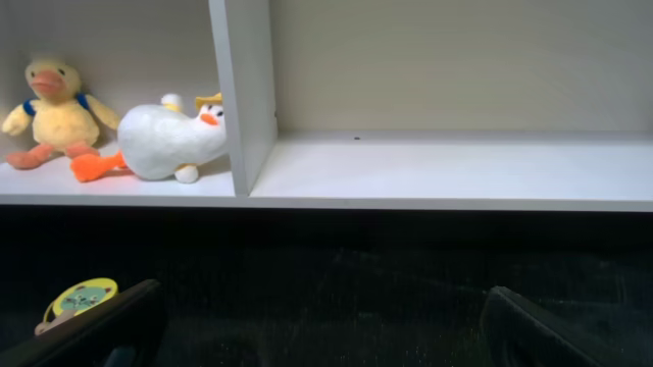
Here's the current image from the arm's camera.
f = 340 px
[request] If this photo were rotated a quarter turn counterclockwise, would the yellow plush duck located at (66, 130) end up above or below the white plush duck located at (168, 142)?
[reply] below
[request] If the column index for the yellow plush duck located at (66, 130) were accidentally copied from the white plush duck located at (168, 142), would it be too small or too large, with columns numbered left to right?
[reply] too large
